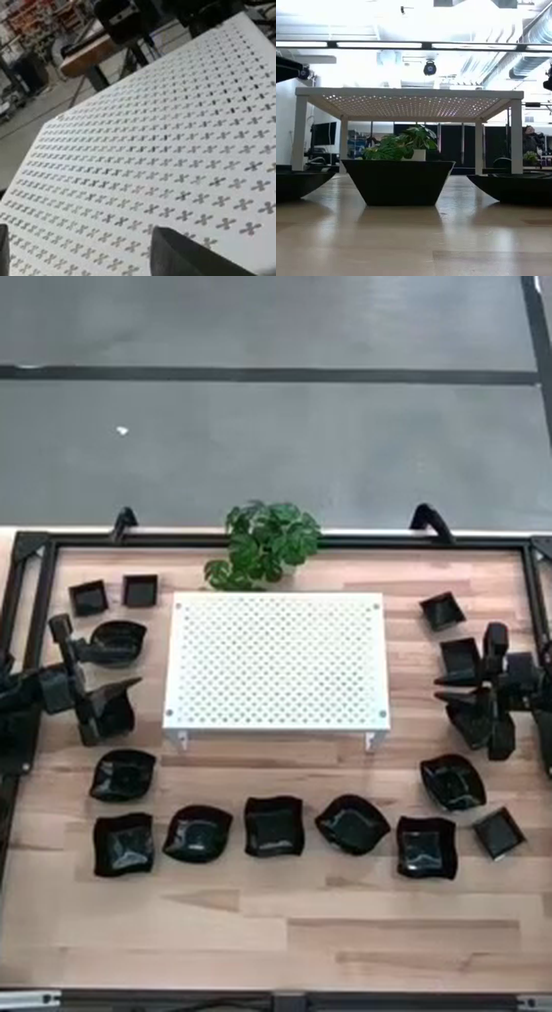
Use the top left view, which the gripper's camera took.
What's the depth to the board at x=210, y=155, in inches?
~10.2 in
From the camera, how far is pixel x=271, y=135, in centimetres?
~24.2 cm
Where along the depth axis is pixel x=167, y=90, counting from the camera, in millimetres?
~347 mm
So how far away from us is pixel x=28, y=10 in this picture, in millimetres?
~4466 mm
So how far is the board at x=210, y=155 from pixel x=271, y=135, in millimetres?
~33 mm
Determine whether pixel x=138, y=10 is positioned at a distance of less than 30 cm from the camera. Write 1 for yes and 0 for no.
0
